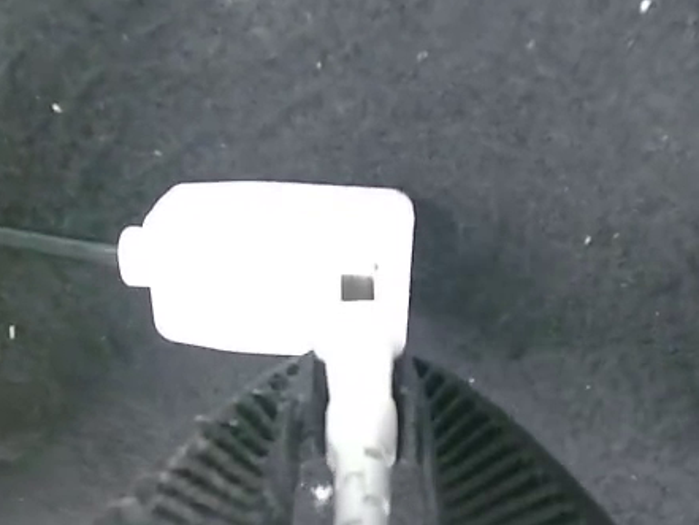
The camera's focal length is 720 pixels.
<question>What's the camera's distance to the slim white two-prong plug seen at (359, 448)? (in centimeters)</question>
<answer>It's about 11.6 centimeters away.</answer>
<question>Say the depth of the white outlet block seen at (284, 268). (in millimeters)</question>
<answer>I'd say 133 millimeters.</answer>
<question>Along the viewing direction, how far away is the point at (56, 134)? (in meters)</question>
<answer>Approximately 0.144 meters.</answer>
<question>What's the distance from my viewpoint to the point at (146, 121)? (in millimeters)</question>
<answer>140 millimeters, roughly.</answer>
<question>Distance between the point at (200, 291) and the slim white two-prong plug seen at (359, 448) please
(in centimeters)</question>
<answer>It comes to 4.6 centimeters.</answer>
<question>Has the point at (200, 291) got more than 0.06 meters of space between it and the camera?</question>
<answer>Yes.</answer>
